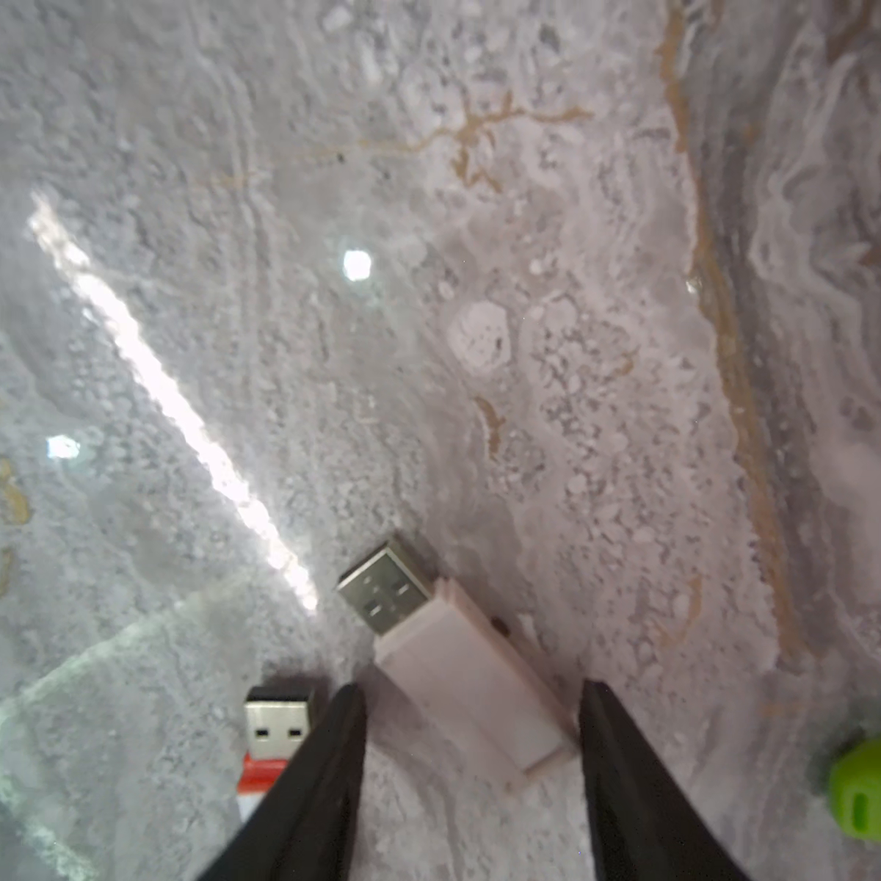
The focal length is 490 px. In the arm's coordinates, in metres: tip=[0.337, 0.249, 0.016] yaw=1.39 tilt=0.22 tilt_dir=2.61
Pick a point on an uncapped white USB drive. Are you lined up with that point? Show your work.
Uncapped white USB drive: at (450, 655)
Where the gripper would land: (471, 713)
Offset right in the image ≈ -0.005 m
Offset up in the image ≈ 0.016 m
Image right, in the arm's axes = (cos(yaw), sin(yaw)) = (cos(1.39), sin(1.39)) = (0.180, 0.984)
Image up, in the arm's axes = (-sin(yaw), cos(yaw)) = (-0.984, 0.180)
Move = offset right × image right + offset up × image up = -0.005 × (0.180, 0.984) + 0.016 × (-0.984, 0.180) = (-0.017, -0.002) m
Goal = tip + move = (0.337, 0.249) + (-0.017, -0.002) = (0.320, 0.247) m
Length of the move = √((-0.017)² + (-0.002)²) = 0.017 m
Lined up (within 0.02 m)? 0.017 < 0.02, so yes
